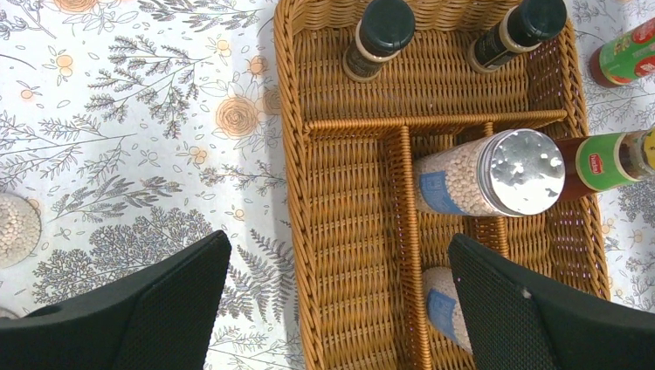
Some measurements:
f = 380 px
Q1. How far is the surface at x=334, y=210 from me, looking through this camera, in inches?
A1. 14.4 inches from the camera.

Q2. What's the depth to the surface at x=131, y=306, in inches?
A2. I'd say 3.2 inches.

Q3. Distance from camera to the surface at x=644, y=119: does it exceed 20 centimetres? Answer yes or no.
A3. yes

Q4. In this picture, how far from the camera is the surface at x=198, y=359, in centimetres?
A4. The camera is 11.8 centimetres from the surface at x=198, y=359.

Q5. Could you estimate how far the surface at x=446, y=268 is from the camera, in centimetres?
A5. Estimated at 36.0 centimetres.

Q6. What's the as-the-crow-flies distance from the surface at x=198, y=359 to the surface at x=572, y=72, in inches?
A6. roughly 16.0 inches

